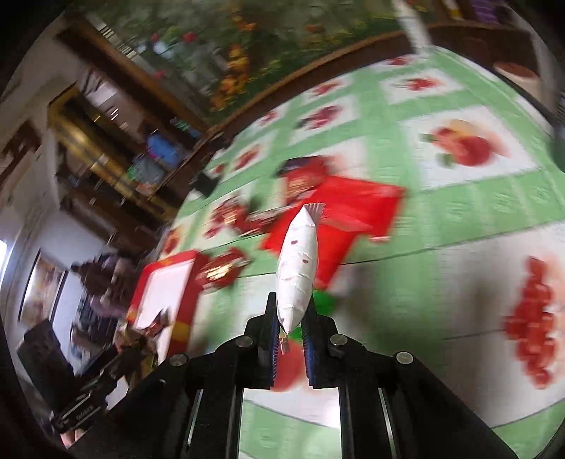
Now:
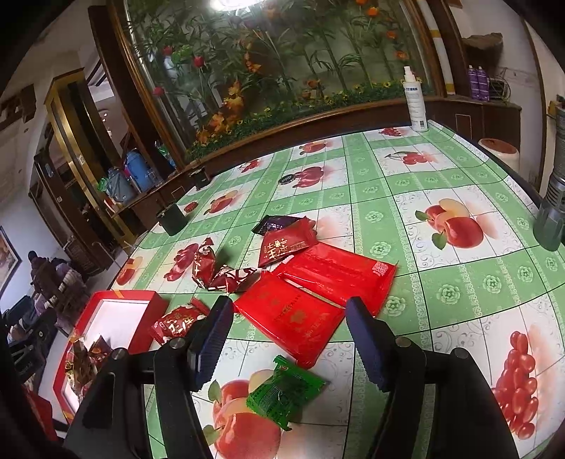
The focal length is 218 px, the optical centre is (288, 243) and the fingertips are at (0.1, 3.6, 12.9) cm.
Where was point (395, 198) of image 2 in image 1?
[402, 124]
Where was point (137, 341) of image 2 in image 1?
[186, 296]
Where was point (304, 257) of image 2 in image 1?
[320, 191]
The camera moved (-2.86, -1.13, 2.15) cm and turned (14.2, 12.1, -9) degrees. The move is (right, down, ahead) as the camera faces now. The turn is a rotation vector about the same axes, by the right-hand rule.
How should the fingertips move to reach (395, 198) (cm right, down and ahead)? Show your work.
Match in image 1: (402, 124)
Lens distortion: too large to triangulate
Depth ≈ 26.4 cm
Right of the camera ≈ 14.5 cm
Down from the camera ≈ -6.1 cm
Offset = (right, down, depth) - fingertips = (14.5, -6.1, 26.4) - (0.1, 3.6, 12.9) = (14.4, -9.7, 13.5) cm
Is that point where the fingertips would close? no
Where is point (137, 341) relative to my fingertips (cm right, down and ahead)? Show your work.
Match in image 1: (186, 296)
Lens distortion: too large to triangulate
Depth ≈ 19.8 cm
Right of the camera ≈ -18.4 cm
Down from the camera ≈ 11.9 cm
Offset = (right, down, depth) - fingertips = (-18.4, 11.9, 19.8) - (0.1, 3.6, 12.9) = (-18.5, 8.3, 6.9) cm
Is that point where the fingertips would close? no
